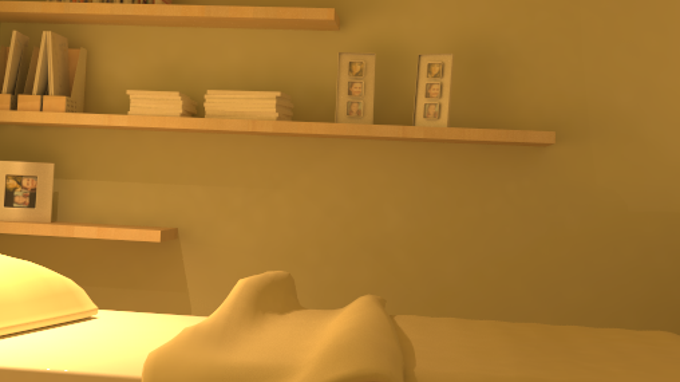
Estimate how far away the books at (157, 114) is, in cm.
436.1
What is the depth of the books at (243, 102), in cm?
430.2
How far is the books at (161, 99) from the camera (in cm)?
437.1
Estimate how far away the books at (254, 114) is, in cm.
429.8
